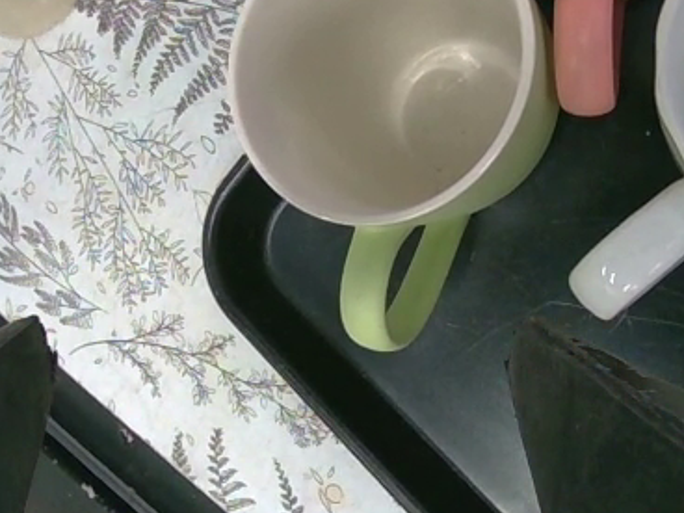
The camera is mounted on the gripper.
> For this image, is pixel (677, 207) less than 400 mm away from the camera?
yes
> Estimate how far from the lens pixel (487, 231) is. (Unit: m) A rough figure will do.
0.29 m
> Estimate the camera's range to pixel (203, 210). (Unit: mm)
339 mm
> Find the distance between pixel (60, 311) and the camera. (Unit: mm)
370 mm
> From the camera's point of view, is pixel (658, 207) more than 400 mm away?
no
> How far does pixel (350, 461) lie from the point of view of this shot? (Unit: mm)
318 mm
